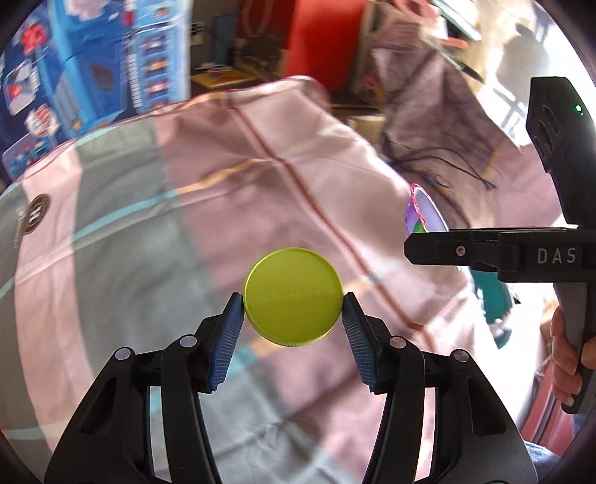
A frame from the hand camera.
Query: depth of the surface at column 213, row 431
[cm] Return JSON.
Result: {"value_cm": 12.8}
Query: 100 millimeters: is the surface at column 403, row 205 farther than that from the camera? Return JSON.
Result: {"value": true}
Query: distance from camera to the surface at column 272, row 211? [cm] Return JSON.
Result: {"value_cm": 26.0}
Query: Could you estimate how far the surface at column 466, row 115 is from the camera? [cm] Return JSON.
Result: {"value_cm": 40.3}
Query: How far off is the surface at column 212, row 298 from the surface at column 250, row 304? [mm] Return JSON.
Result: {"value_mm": 95}
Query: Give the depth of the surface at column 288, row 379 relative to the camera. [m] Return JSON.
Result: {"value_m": 0.166}
